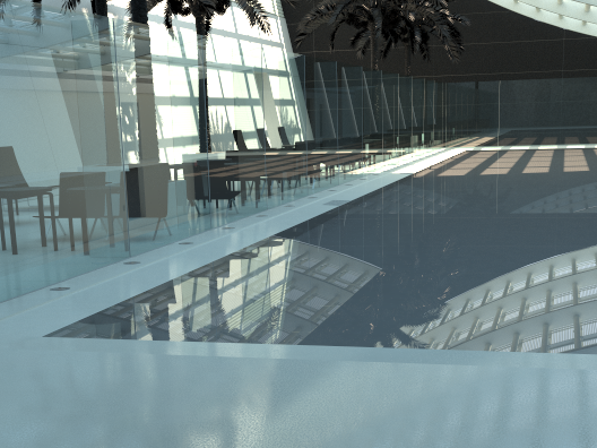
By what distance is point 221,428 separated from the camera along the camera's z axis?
4.99 m

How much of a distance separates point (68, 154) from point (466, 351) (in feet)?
16.9

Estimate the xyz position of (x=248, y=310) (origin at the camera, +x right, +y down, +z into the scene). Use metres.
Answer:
(-0.43, 0.74, 8.39)

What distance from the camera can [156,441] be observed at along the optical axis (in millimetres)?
4795

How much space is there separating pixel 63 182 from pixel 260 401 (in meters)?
5.26

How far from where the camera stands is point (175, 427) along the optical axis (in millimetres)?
5028

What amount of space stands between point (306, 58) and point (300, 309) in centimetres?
1195

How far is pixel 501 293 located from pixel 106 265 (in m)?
4.47

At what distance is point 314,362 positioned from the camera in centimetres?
632

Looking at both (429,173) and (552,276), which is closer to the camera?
(552,276)

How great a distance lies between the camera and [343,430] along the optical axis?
4902 mm

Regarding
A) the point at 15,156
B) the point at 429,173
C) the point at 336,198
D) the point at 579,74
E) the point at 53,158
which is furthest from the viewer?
the point at 579,74

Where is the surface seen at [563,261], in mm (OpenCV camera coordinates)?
(2817, 413, 10593)

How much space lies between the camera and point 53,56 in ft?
32.6

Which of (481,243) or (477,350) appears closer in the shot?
(477,350)

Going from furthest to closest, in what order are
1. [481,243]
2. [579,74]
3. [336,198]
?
[579,74]
[336,198]
[481,243]

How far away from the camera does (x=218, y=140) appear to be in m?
14.6

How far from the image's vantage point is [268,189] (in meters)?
17.1

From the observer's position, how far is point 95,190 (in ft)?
35.2

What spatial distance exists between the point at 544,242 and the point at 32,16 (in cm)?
644

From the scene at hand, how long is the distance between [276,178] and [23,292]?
8.77 m

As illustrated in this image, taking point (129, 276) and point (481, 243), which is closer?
point (129, 276)

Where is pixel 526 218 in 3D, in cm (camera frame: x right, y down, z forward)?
(338, -5, 1489)
